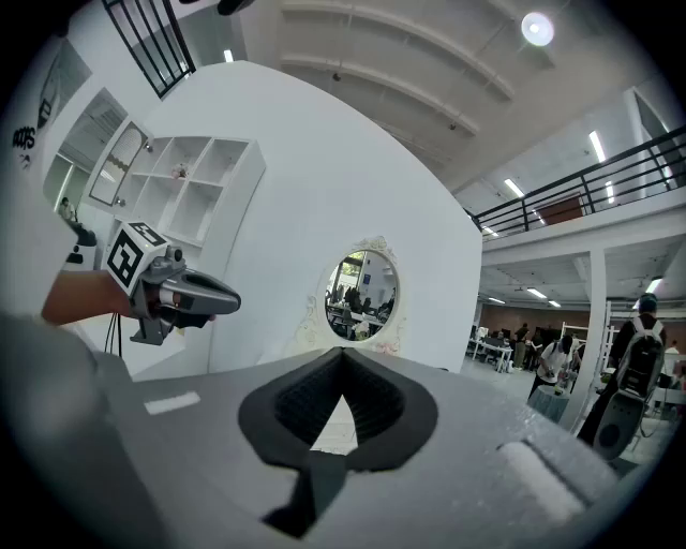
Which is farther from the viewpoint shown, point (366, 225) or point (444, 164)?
point (444, 164)

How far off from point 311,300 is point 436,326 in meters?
0.893

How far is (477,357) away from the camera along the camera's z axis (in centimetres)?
424.9

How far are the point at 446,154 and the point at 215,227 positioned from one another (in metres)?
5.420

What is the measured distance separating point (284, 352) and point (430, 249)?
1.166 meters

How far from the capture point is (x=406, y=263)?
101.0 centimetres

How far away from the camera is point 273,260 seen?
0.886 meters

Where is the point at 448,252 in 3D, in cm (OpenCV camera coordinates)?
(79.6, -13.6, 110.5)

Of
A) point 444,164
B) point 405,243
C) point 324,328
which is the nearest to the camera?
point 324,328

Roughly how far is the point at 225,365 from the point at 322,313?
2.333ft

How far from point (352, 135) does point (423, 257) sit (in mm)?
1065

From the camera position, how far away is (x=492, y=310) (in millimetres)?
4833

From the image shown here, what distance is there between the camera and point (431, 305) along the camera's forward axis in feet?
3.388

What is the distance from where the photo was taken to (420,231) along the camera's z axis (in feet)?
3.474

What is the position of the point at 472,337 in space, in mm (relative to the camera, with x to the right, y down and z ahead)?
(4509, 2356, 4586)

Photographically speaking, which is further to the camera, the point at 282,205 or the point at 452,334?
the point at 452,334

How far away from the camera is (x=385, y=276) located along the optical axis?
3.324 ft

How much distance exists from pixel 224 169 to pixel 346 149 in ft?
2.897

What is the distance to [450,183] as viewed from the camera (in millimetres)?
3687

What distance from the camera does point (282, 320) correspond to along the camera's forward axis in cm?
87.2

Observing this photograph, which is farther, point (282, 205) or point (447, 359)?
point (447, 359)

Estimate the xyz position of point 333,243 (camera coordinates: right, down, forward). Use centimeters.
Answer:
(-5.9, -15.5, 94.0)

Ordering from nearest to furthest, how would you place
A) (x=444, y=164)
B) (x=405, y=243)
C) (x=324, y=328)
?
1. (x=324, y=328)
2. (x=405, y=243)
3. (x=444, y=164)
